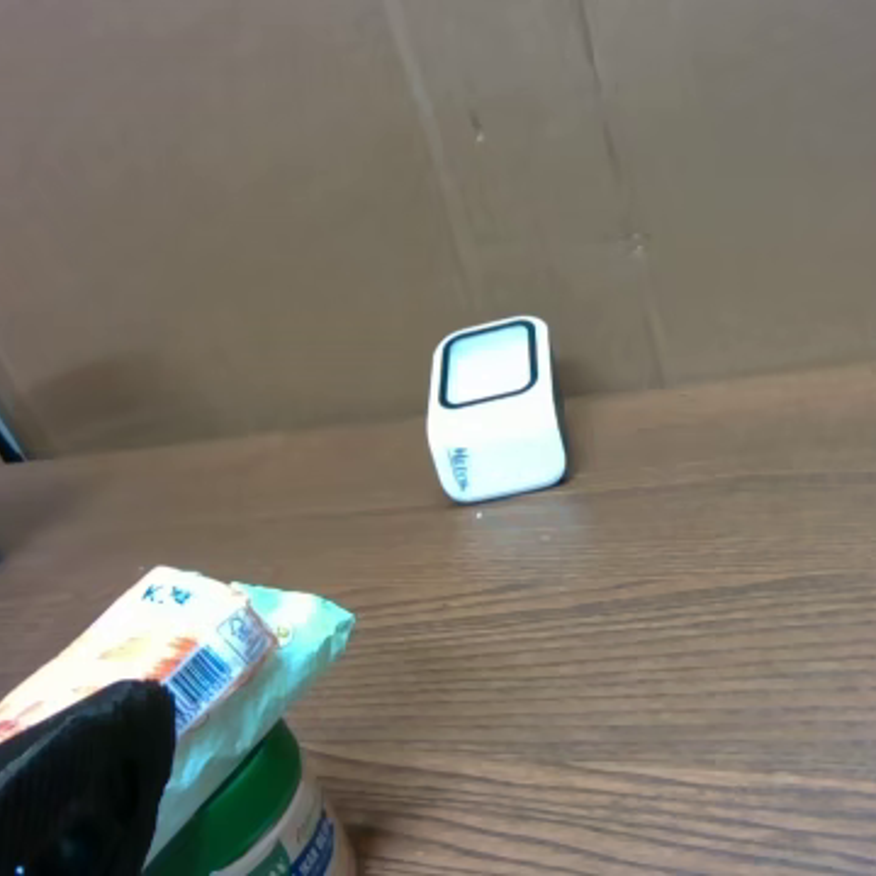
Quick sanity check: is the small white boxy scanner at <497, 417> closer than 60 cm to the end effector tips? Return JSON.
Answer: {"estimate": true}
